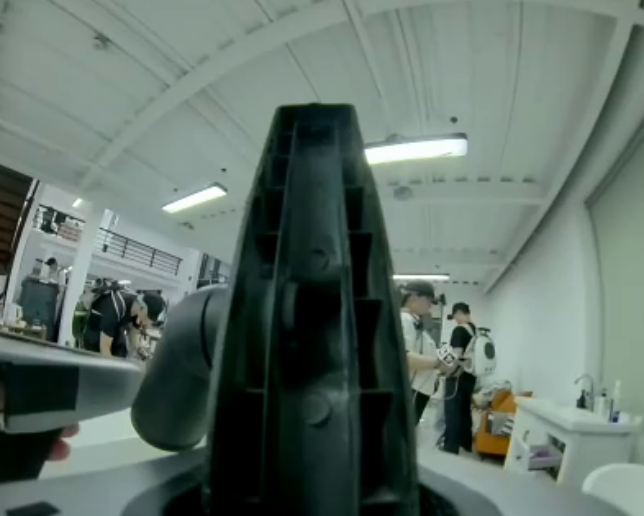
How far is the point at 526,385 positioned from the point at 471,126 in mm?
2996

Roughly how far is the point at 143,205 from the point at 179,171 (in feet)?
4.51

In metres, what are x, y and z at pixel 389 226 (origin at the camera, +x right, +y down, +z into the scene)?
(1.029, -0.496, 3.823)

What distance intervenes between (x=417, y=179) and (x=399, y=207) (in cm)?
67.5

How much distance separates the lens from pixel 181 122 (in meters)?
2.17

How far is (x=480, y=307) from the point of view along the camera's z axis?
440.5 centimetres

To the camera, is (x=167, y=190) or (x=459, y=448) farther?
(x=167, y=190)

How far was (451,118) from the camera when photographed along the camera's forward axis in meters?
1.85

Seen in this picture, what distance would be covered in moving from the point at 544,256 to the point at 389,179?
209.7 cm

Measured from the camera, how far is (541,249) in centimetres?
257.2

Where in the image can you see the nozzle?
(310, 384)

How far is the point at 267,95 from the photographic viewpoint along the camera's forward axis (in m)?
1.91

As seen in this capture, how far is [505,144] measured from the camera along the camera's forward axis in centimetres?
192.2

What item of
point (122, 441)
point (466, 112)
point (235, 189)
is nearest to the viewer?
point (122, 441)

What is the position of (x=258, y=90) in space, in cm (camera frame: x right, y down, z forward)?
(-49.4, -136.5, 186.9)

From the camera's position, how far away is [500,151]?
6.601 ft

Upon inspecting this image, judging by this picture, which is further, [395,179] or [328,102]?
[395,179]

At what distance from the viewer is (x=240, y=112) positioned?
2080 mm
